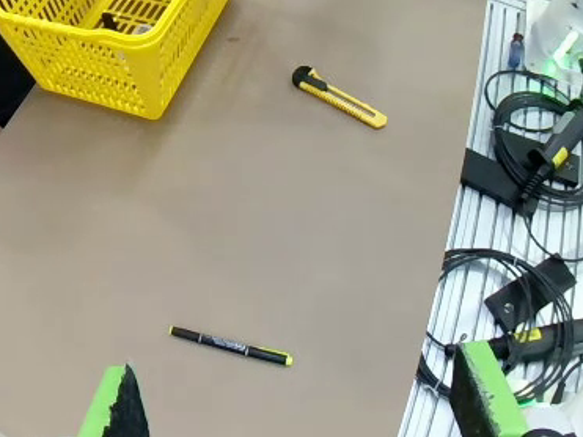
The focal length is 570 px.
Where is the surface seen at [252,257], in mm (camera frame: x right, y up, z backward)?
(-44, -44, -644)

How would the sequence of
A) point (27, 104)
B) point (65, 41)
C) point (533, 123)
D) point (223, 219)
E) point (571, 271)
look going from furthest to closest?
point (533, 123)
point (571, 271)
point (27, 104)
point (223, 219)
point (65, 41)

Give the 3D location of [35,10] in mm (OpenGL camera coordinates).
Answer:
(-338, 274, -665)

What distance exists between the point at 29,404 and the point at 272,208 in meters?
0.360

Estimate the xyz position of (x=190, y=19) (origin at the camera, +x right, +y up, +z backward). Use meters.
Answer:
(-0.121, 0.241, -0.654)

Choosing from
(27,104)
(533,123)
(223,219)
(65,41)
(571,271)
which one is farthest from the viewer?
(533,123)

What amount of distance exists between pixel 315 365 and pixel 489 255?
347mm

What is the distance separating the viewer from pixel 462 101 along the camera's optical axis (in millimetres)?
769

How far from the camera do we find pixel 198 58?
77.4 centimetres

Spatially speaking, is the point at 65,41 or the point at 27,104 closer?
the point at 65,41

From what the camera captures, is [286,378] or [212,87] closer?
[286,378]

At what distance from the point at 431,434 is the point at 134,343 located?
397mm

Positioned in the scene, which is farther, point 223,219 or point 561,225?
point 561,225

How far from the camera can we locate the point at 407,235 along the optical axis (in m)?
0.670

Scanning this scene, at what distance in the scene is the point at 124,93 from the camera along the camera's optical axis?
2.141ft

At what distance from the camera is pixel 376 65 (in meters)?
0.788

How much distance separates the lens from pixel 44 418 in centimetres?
54.2

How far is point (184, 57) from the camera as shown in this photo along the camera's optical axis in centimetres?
70.3

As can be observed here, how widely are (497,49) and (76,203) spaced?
820 millimetres

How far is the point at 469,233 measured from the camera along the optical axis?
2.758 feet

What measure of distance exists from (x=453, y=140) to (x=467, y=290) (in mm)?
217

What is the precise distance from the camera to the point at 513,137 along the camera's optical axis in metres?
0.911

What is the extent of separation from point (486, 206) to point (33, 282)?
0.660 m
